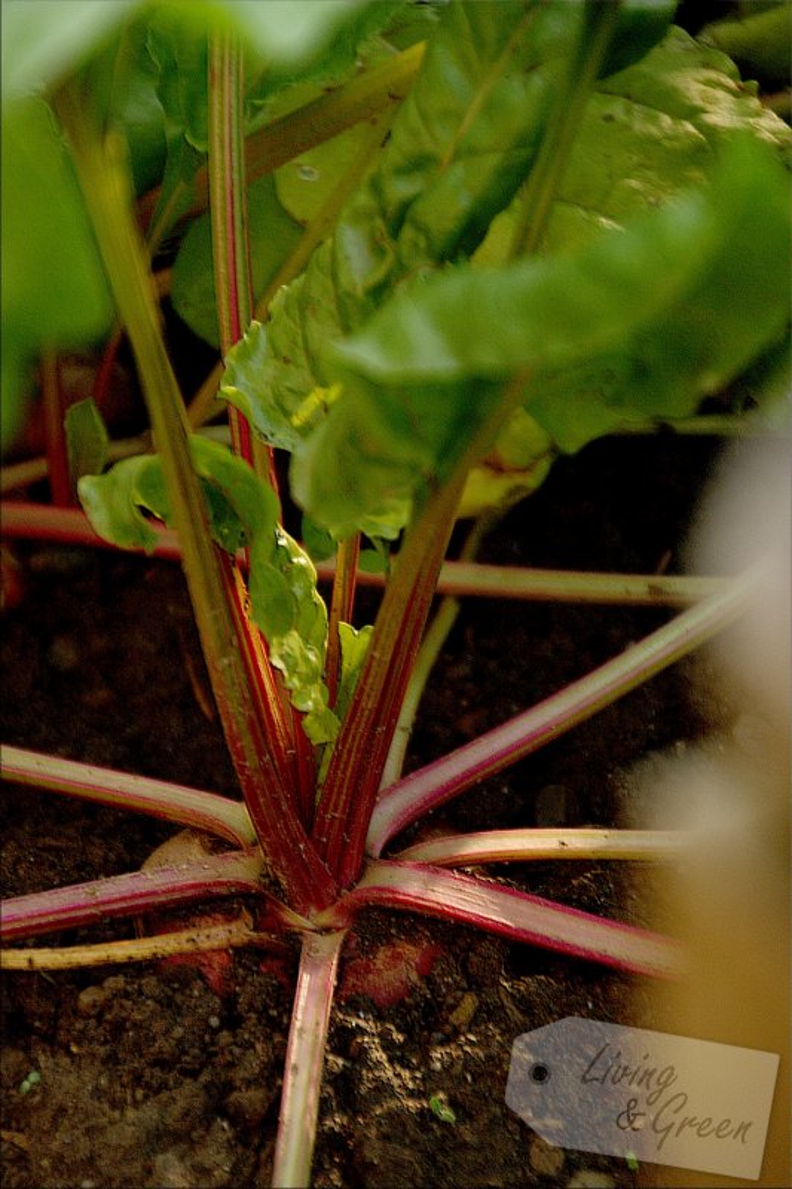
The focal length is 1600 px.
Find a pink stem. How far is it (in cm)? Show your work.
Location: (550, 715)
Opposite edges: (366, 843), (758, 578)
Apparent size = √((758 - 366)² + (843 - 578)²) = 473 px
Real size ≈ 15.0 cm
Distance from the camera = focal length · real size / apparent size = 1600 · 15.0 / 473 = 50.7 cm
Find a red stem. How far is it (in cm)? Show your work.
Location: (55, 431)
Opposite edges: (48, 351), (63, 507)
Apparent size = √((63 - 48)² + (507 - 351)²) = 157 px
Real size ≈ 5.8 cm
Distance from the camera = focal length · real size / apparent size = 1600 · 5.8 / 157 = 59.1 cm
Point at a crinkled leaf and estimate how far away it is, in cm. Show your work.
Location: (560, 342)
Opposite edges: (293, 467), (788, 231)
Apparent size = √((788 - 293)² + (467 - 231)²) = 548 px
Real size ≈ 11.6 cm
Distance from the camera = focal length · real size / apparent size = 1600 · 11.6 / 548 = 33.9 cm
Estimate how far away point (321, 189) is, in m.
0.54
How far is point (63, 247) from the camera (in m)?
0.32
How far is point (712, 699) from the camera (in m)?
0.56
